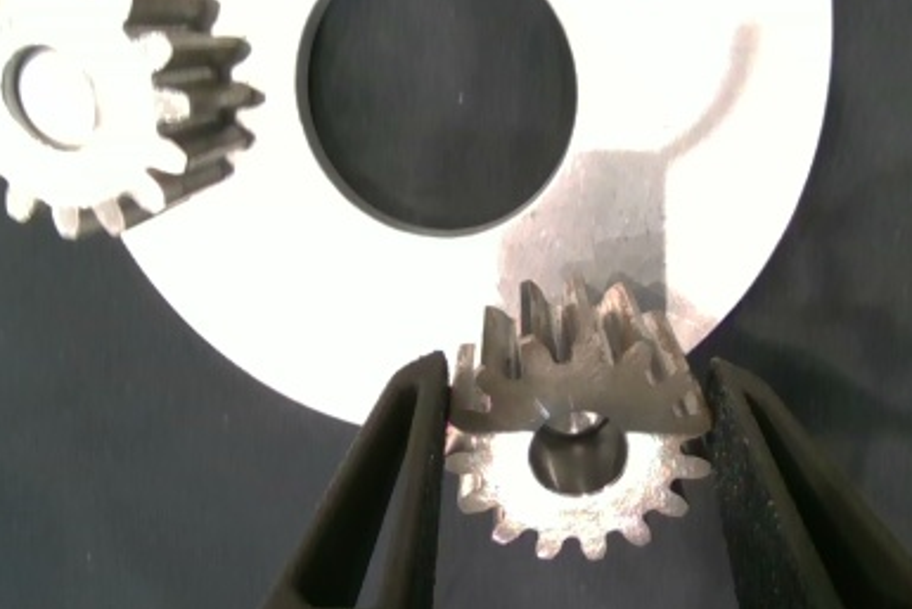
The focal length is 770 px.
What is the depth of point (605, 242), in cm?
15.2
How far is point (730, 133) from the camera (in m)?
0.141
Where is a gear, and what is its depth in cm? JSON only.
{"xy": [576, 415], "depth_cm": 11.9}
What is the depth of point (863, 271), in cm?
15.6
